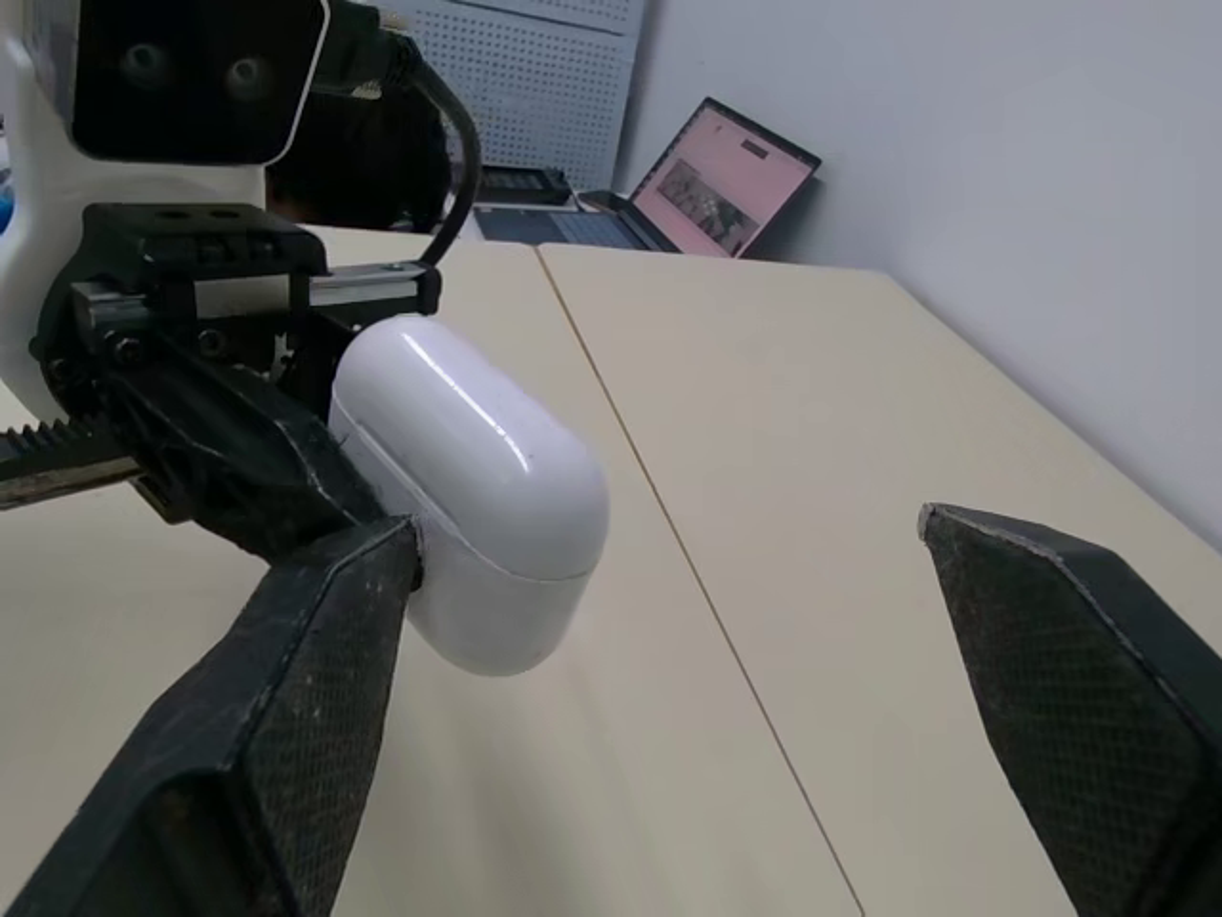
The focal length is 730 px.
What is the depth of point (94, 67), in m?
0.121
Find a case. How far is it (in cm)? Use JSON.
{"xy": [476, 488], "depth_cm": 9.5}
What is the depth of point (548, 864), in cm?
25.3
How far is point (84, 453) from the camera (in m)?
0.138
